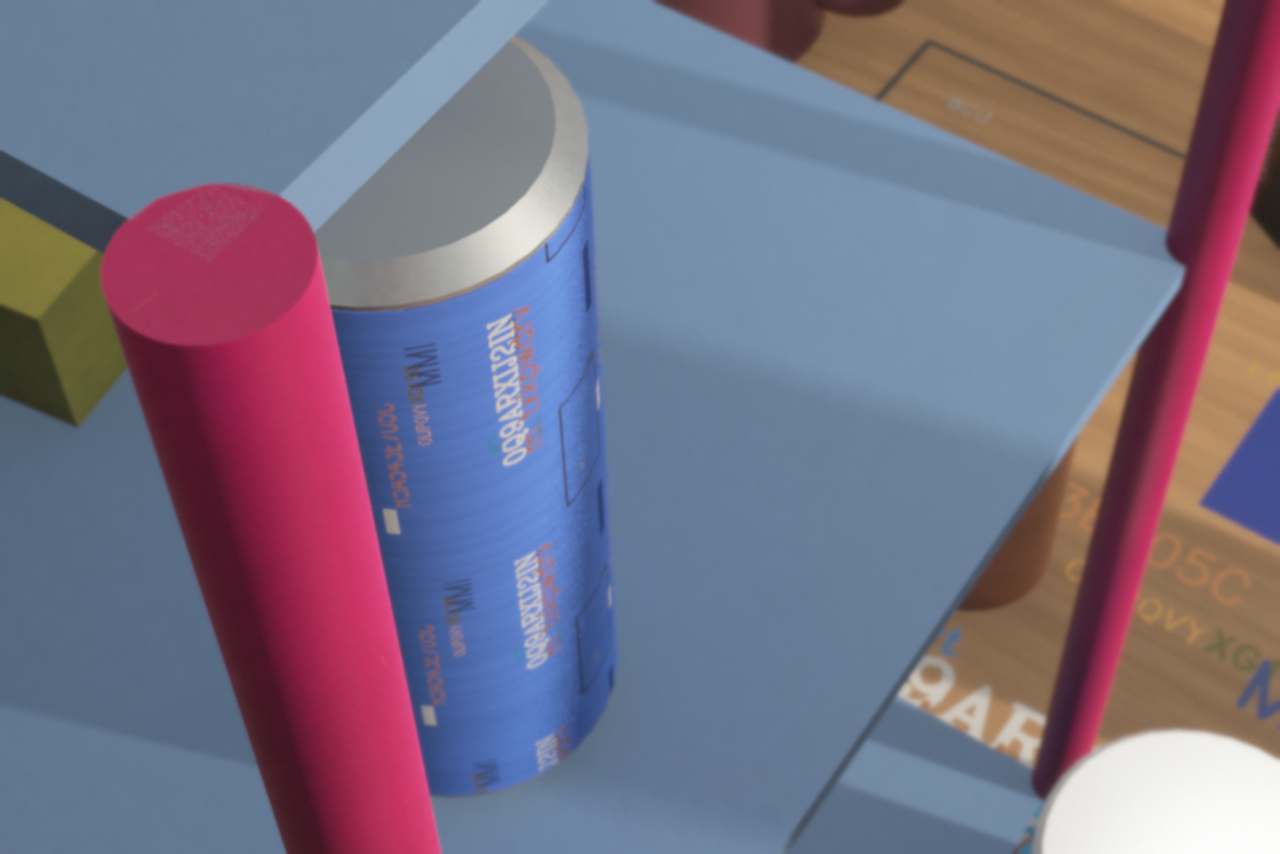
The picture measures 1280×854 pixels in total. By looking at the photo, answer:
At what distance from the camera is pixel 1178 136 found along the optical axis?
78.5 centimetres

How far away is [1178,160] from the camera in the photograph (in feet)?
2.552

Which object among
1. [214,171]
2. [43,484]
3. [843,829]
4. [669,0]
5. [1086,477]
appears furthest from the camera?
[669,0]

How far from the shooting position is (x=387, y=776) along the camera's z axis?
19.3cm

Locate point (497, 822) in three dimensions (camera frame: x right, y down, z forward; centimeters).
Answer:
(-2.4, 6.6, 37.1)

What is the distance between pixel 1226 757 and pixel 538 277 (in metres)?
0.303

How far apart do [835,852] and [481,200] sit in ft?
1.236

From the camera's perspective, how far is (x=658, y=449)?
0.418 metres

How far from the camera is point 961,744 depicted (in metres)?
0.633

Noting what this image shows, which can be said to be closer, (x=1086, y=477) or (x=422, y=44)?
(x=422, y=44)

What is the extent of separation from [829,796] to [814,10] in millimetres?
311

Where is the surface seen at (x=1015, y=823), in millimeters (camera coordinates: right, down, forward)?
(104, 110, 618)

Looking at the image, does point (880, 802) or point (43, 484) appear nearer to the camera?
point (43, 484)

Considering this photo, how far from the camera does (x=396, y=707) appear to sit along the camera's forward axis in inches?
7.40

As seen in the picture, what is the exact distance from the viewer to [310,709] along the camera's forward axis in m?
0.179

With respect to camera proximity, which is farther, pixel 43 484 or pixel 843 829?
pixel 843 829

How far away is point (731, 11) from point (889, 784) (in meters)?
0.290

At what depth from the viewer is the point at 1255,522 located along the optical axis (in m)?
0.685

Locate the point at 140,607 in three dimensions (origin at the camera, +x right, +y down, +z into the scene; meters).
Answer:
(-0.090, 0.032, 0.399)

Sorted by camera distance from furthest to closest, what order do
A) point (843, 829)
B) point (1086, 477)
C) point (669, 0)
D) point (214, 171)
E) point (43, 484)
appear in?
point (669, 0) → point (1086, 477) → point (843, 829) → point (43, 484) → point (214, 171)

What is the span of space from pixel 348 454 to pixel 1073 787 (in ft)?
1.274

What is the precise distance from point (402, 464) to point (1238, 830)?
0.948 ft

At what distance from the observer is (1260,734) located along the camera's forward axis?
0.640 metres
